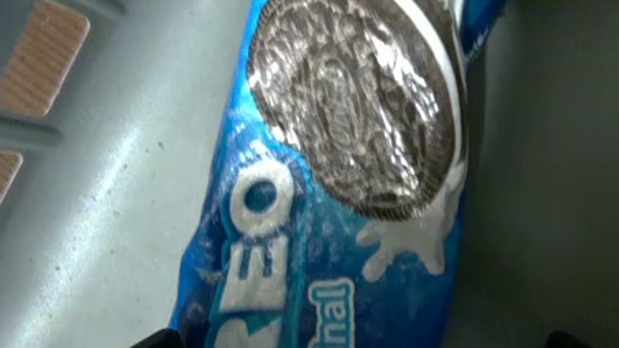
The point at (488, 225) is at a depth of 0.096 meters.
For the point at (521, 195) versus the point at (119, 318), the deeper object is the point at (119, 318).
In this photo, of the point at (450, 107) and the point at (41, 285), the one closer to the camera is the point at (450, 107).
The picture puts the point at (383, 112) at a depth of 0.078 meters.
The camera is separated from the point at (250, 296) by 0.087 meters.
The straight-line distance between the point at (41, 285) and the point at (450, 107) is 0.123 meters.
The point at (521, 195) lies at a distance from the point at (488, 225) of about 0.010 meters.
